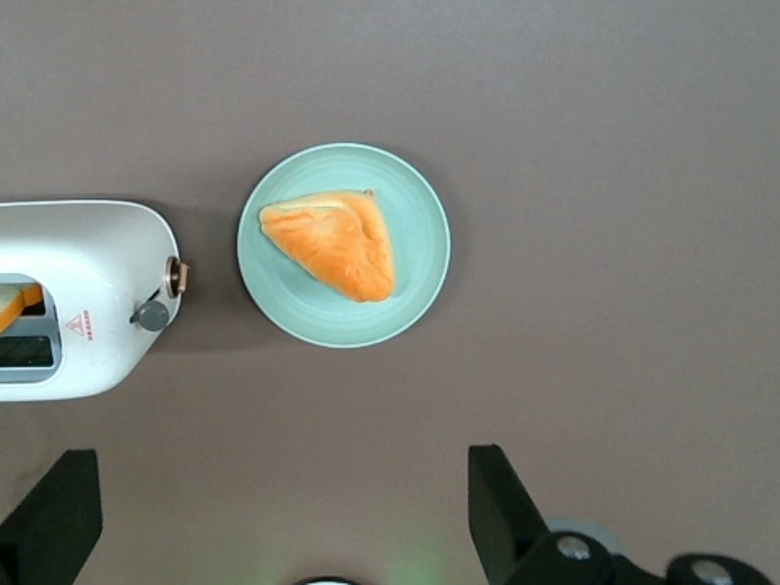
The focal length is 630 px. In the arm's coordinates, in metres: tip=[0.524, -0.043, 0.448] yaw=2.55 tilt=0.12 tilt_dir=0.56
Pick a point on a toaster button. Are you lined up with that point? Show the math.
Toaster button: pixel (151, 314)
Where the gripper would land: (342, 173)
Offset right in the picture ≈ -0.144 m
Offset up in the picture ≈ -0.086 m
Picture right, in the arm's axes = (cos(yaw), sin(yaw)) = (cos(2.55), sin(2.55)) = (-0.830, 0.558)
Picture up, in the arm's axes = (-sin(yaw), cos(yaw)) = (-0.558, -0.830)
Move = offset right × picture right + offset up × picture up = -0.144 × (-0.830, 0.558) + (-0.086) × (-0.558, -0.830) = (0.168, -0.009) m
Goal = tip + move = (0.524, -0.043) + (0.168, -0.009) = (0.692, -0.052) m
Length of the move = √(0.168² + (-0.009)²) = 0.168 m
Lined up (within 0.02 m)? 0.168 ≥ 0.02, so no
